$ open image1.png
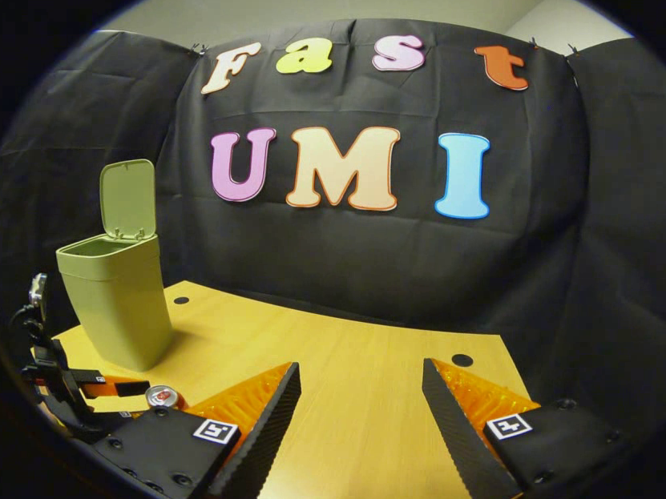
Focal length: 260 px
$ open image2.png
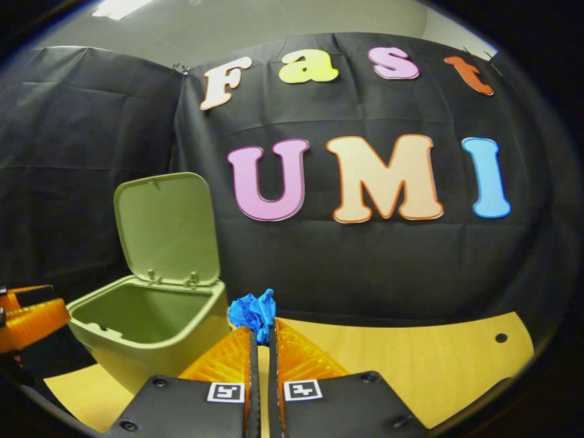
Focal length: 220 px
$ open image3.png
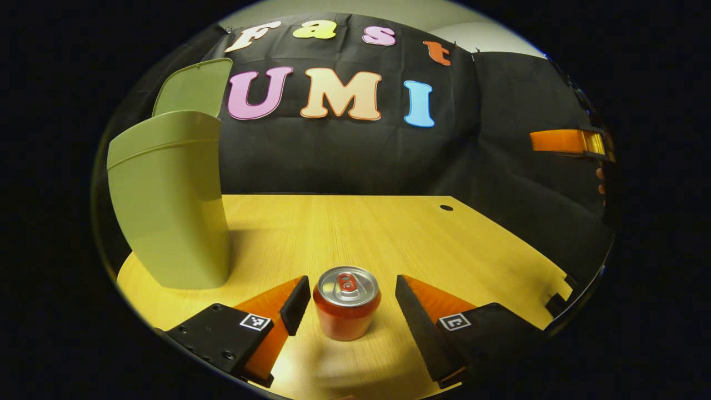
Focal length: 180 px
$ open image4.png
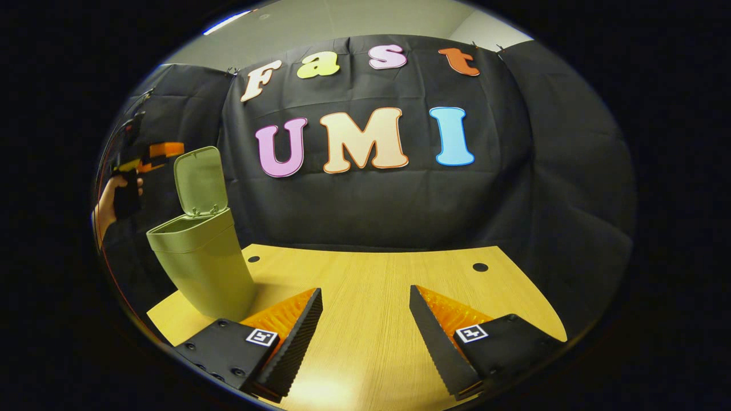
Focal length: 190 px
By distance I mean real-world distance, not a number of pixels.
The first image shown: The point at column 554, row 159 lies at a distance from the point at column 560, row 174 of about 5.6 cm.
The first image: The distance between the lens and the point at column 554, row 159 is 56.5 cm.
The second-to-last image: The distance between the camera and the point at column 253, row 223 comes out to 38.3 cm.
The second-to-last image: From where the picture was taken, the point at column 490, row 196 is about 64.1 cm away.
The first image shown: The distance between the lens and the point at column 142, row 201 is 45.8 cm.
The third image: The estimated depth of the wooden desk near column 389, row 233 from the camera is 40.3 cm.
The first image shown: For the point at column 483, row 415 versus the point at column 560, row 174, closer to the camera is the point at column 483, row 415.
